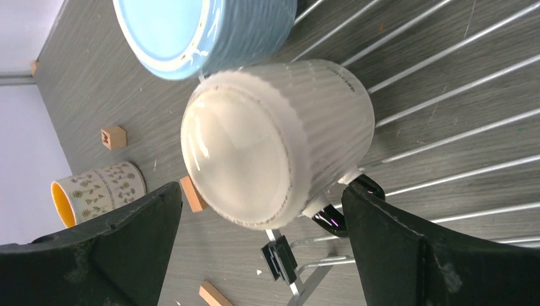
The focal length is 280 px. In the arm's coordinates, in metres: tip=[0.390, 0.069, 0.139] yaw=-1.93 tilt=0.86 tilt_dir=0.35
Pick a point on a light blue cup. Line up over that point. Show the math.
Light blue cup: at (193, 37)
Going straight down, the gripper lands at: (261, 189)
Offset right in the picture ≈ -0.041 m
Offset up in the picture ≈ 0.080 m
Picture right, in the arm's axes = (cos(yaw), sin(yaw)) = (cos(-1.93), sin(-1.93)) = (-0.352, -0.936)
Picture up, in the arm's axes = (-sin(yaw), cos(yaw)) = (0.936, -0.352)
Move = offset right · picture right + offset up · picture up = -0.041 · (-0.352, -0.936) + 0.080 · (0.936, -0.352) = (0.089, 0.010) m
New position = tip + move = (0.390, 0.069) + (0.089, 0.010) = (0.479, 0.079) m
Length of the move = √(0.089² + 0.010²) = 0.090 m
Already lined up (within 0.02 m)? 0.090 ≥ 0.02, so no
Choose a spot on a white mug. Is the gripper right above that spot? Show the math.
White mug: at (96, 191)
Going straight down, the gripper lands at: (261, 189)
Offset right in the picture ≈ -0.366 m
Offset up in the picture ≈ -0.106 m
Picture right, in the arm's axes = (cos(yaw), sin(yaw)) = (cos(-1.93), sin(-1.93)) = (-0.352, -0.936)
Picture up, in the arm's axes = (-sin(yaw), cos(yaw)) = (0.936, -0.352)
Move = offset right · picture right + offset up · picture up = -0.366 · (-0.352, -0.936) + (-0.106) · (0.936, -0.352) = (0.030, 0.380) m
New position = tip + move = (0.390, 0.069) + (0.030, 0.380) = (0.420, 0.449) m
Length of the move = √(0.030² + 0.380²) = 0.381 m
Lined up (within 0.02 m)? 0.381 ≥ 0.02, so no
